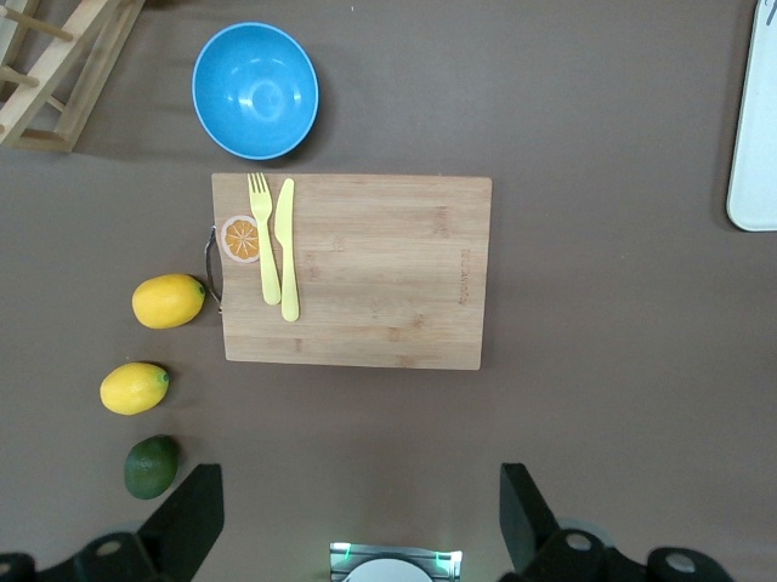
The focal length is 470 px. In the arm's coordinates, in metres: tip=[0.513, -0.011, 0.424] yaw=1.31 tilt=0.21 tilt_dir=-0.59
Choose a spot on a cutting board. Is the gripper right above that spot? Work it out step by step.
Cutting board: pixel (392, 247)
Spot straight below the gripper: (406, 251)
Error right in the image ≈ -0.016 m
Error up in the image ≈ 0.005 m
Image right, in the arm's axes = (cos(yaw), sin(yaw)) = (cos(1.31), sin(1.31)) = (0.258, 0.966)
Image up, in the arm's axes = (-sin(yaw), cos(yaw)) = (-0.966, 0.258)
Move = error right × image right + error up × image up = -0.016 × (0.258, 0.966) + 0.005 × (-0.966, 0.258) = (-0.009, -0.014) m
Target = tip + move = (0.513, -0.011) + (-0.009, -0.014) = (0.504, -0.025) m
Length of the move = √((-0.009)² + (-0.014)²) = 0.017 m
Lined up (within 0.02 m)? 0.017 < 0.02, so yes
